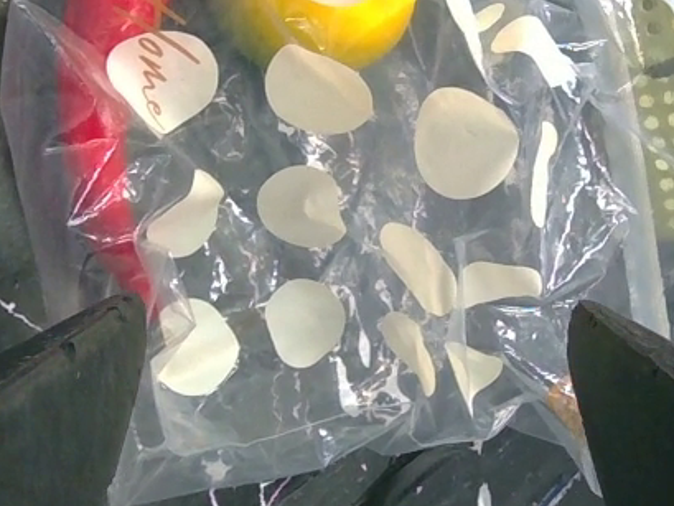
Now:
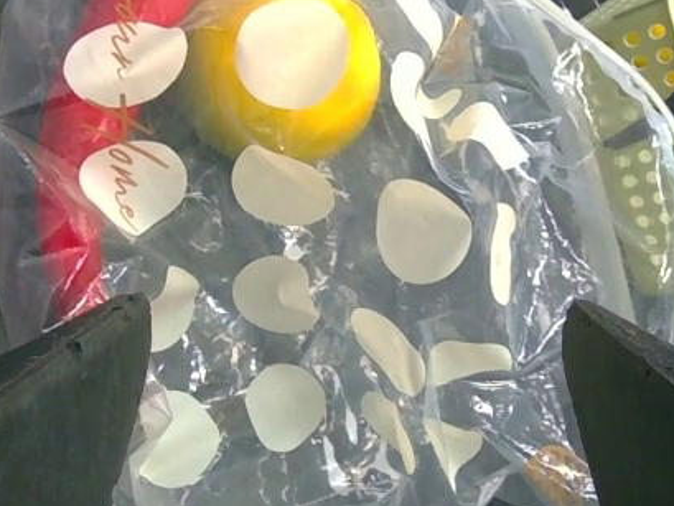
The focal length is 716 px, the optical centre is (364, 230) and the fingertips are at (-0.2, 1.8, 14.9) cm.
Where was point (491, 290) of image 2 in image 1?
[529, 211]
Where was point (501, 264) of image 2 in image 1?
[539, 186]
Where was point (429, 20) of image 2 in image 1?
out of view
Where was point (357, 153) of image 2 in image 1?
[383, 71]
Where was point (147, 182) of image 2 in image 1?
[176, 77]
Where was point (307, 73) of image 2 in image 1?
out of view
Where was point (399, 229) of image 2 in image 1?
[439, 141]
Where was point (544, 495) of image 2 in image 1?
[559, 424]
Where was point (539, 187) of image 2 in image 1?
[580, 110]
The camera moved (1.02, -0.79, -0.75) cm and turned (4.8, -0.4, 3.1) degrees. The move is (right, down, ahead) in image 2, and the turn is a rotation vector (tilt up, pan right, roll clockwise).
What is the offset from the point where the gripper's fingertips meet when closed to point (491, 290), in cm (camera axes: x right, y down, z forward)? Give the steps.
Same point in image 1: (529, 211)
Lens distortion: small
With the camera's turn undone = (529, 211) rotated by (-4.8, 0.4, -3.1) degrees = (535, 262)
Disparity in x = 535 - 491 = 44 px
Pixels from centre = 535 - 364 = 171 px
Depth = (focal length * move right - pixels from centre * move ahead) / disparity = (716 * 1.02 - 171 * (-0.75)) / 44 = (730.32 - (-128.25)) / 44 = 858.57 / 44 = 19.5 cm
Right of the camera = (x - centre x) * depth / focal length = (491 - 364) * 19.5 / 716 = 3.5 cm
Down from the camera = (y - centre y) * depth / focal length = (290 - 230) * 19.5 / 716 = 1.6 cm
Offset = (right, down, depth) - fingertips = (3.5, 1.6, 19.5) - (-0.2, 1.8, 14.9) = (3.7, -0.2, 4.6) cm
Is that point where the fingertips would close? no
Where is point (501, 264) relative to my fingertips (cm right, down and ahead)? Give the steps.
Same point in image 1: (539, 186)
Lens distortion: small
With the camera's turn undone = (539, 186) rotated by (-4.8, 0.4, -3.1) degrees = (543, 236)
Disparity in x = 543 - 501 = 42 px
Pixels from centre = 543 - 364 = 179 px
Depth = (focal length * move right - pixels from centre * move ahead) / disparity = (716 * 1.02 - 179 * (-0.75)) / 42 = (730.32 - (-134.25)) / 42 = 864.57 / 42 = 20.6 cm
Right of the camera = (x - centre x) * depth / focal length = (501 - 364) * 20.6 / 716 = 3.9 cm
Down from the camera = (y - centre y) * depth / focal length = (264 - 230) * 20.6 / 716 = 1.0 cm
Offset = (right, down, depth) - fingertips = (3.9, 1.0, 20.6) - (-0.2, 1.8, 14.9) = (4.1, -0.8, 5.7) cm
Is that point where the fingertips would close? no
